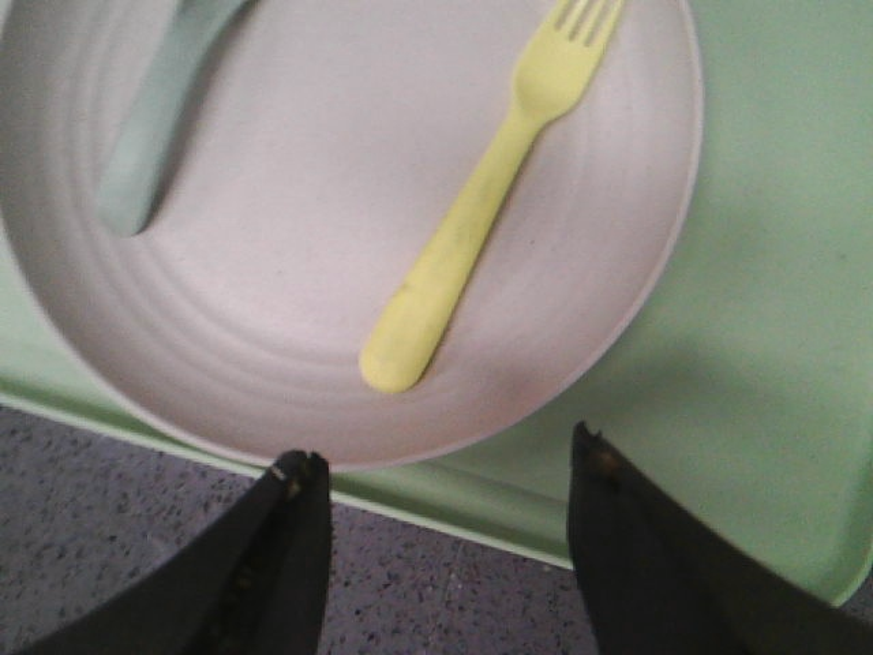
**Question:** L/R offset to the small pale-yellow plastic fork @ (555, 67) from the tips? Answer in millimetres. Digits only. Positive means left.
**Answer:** -40

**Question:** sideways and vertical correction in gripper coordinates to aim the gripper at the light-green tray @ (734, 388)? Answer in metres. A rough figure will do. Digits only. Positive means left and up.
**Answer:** (-0.10, -0.04)

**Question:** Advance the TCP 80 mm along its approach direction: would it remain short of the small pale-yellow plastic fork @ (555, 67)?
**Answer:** Yes.

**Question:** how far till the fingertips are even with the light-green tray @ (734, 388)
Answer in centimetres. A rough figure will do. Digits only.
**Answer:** 12

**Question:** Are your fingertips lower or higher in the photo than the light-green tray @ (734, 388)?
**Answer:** Lower.

